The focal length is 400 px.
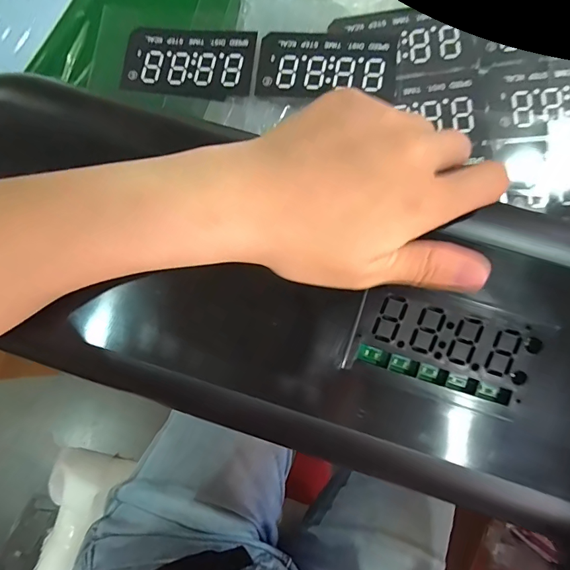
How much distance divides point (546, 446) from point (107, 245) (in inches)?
9.09

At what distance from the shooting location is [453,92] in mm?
255

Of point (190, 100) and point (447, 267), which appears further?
point (190, 100)

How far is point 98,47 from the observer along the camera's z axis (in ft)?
0.924

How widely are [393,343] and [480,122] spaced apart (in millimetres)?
158

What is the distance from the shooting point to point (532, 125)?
0.819ft

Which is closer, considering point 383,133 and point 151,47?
point 383,133

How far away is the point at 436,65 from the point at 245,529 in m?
0.455

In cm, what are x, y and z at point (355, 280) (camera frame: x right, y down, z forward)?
(3.2, -0.2, 18.1)

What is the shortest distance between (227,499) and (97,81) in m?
0.398

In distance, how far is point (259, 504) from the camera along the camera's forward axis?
0.431m

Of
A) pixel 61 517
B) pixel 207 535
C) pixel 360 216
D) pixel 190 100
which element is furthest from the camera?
pixel 61 517

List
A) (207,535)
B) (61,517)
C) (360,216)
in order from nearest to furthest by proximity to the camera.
(360,216), (207,535), (61,517)

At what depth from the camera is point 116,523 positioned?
16.23 inches

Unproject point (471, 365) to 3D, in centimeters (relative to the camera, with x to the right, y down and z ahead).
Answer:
(9.4, 4.0, 19.9)

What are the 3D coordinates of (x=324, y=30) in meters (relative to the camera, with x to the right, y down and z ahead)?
(0.027, -0.175, 0.272)

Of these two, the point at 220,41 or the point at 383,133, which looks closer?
the point at 383,133

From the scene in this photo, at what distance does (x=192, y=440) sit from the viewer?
1.386 feet

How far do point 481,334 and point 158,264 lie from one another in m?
0.160

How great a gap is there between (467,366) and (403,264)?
0.065 meters

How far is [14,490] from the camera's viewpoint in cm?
96.6

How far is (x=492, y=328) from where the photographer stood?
0.197 metres

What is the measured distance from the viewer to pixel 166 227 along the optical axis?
0.160 meters
